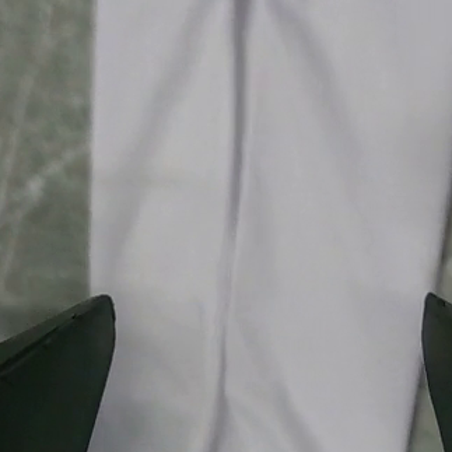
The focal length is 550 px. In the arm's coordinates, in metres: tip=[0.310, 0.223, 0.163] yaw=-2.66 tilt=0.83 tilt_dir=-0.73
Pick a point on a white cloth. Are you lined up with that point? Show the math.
White cloth: at (281, 77)
Going straight down, the gripper lands at: (384, 246)
Gap right in the picture: about -0.057 m
Gap up in the picture: about 0.091 m
Picture right, in the arm's axes = (cos(yaw), sin(yaw)) = (cos(-2.66), sin(-2.66)) = (-0.886, -0.463)
Picture up, in the arm's axes = (-sin(yaw), cos(yaw)) = (0.463, -0.886)
Move = gap right * picture right + gap up * picture up = -0.057 * (-0.886, -0.463) + 0.091 * (0.463, -0.886) = (0.093, -0.054) m
Target = tip + move = (0.310, 0.223) + (0.093, -0.054) = (0.403, 0.169) m
Distance to move = sqrt(0.093^2 + (-0.054)^2) = 0.108 m
Lined up (within 0.02 m)? 0.108 >= 0.02, so no
